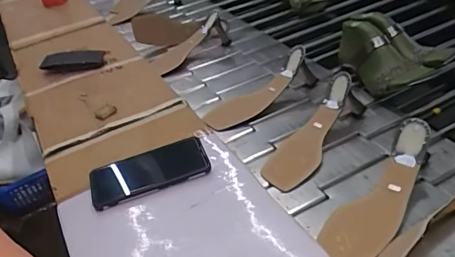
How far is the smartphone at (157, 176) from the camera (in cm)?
60.1
